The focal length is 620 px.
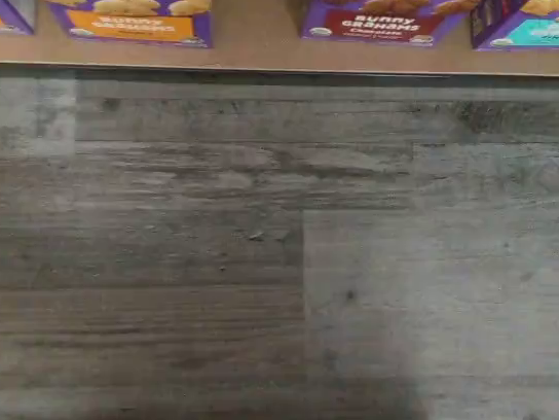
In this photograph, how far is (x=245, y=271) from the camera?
675 millimetres

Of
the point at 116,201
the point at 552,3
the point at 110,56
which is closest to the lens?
the point at 552,3

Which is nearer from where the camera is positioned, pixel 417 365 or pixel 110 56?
pixel 110 56

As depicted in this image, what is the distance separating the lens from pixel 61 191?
662 millimetres

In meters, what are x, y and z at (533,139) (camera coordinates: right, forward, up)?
(0.292, 0.719, 0.081)

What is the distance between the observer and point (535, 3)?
531 millimetres

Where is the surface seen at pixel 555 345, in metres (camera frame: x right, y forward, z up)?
(0.310, 0.705, -0.152)

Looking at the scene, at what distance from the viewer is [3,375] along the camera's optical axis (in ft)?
2.111

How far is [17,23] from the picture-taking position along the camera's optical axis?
22.38 inches

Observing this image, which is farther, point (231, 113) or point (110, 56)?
point (231, 113)

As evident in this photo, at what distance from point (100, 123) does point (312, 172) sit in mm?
238

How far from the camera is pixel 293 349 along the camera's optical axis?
675 mm

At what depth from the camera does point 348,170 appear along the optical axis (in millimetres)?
695

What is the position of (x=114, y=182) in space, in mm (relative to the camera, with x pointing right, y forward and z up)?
(-178, 668, 29)

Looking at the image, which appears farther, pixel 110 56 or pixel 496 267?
pixel 496 267

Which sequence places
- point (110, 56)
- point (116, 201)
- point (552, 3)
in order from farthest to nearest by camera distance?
point (116, 201)
point (110, 56)
point (552, 3)

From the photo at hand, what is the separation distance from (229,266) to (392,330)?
0.634 ft

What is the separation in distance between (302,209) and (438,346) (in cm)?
21.3

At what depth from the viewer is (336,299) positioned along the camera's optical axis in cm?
68.3

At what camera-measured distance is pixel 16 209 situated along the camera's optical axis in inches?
25.84

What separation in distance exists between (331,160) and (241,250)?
142 millimetres

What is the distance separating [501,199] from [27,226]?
0.523 m

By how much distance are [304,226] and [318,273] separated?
0.053 meters
